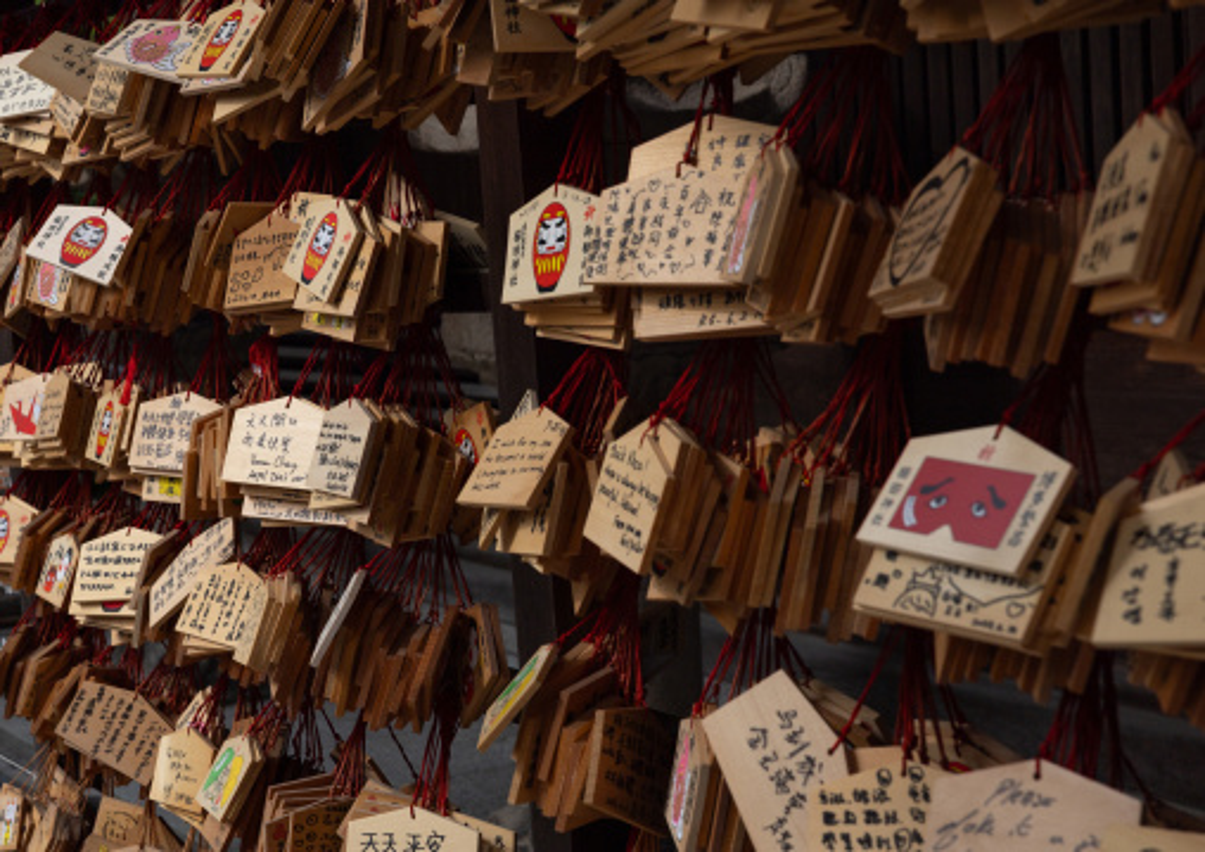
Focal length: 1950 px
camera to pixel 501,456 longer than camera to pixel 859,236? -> yes
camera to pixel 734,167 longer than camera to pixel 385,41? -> no
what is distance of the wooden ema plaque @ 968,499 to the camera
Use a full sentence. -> From the look of it, the wooden ema plaque @ 968,499 is 3.9 ft from the camera.
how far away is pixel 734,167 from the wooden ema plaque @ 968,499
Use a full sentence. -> In the real scene, the wooden ema plaque @ 968,499 and pixel 734,167 are separated by 1.0 ft, point to point.
